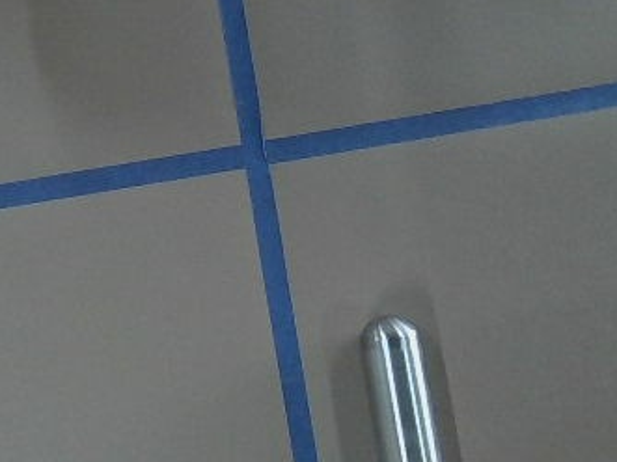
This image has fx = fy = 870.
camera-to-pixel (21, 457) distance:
33.3 centimeters
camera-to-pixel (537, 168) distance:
37.2 centimeters
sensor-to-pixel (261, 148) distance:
35.6 centimeters
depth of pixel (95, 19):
34.9 centimeters
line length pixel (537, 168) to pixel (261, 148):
11.3 centimeters
